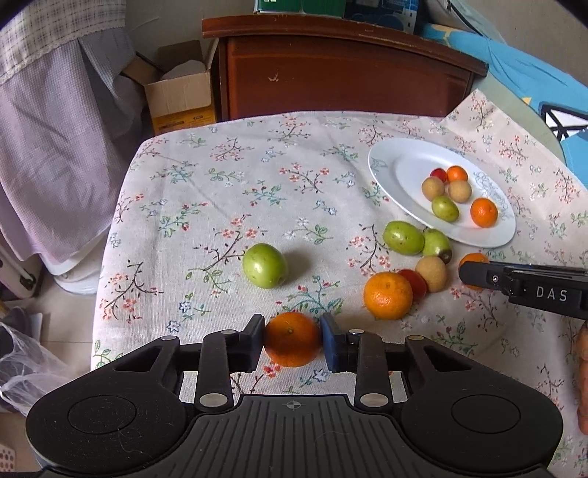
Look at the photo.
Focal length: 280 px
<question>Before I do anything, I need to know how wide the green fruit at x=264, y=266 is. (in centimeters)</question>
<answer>3.2</answer>
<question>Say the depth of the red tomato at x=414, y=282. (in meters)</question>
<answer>0.189</answer>
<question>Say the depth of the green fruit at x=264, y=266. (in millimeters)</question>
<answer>182</answer>
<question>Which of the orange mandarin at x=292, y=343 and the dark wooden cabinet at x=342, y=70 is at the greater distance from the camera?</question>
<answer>dark wooden cabinet</answer>
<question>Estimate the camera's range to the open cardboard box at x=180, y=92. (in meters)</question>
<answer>0.403</answer>
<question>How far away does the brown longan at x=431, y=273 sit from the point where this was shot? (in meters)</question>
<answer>0.189</answer>
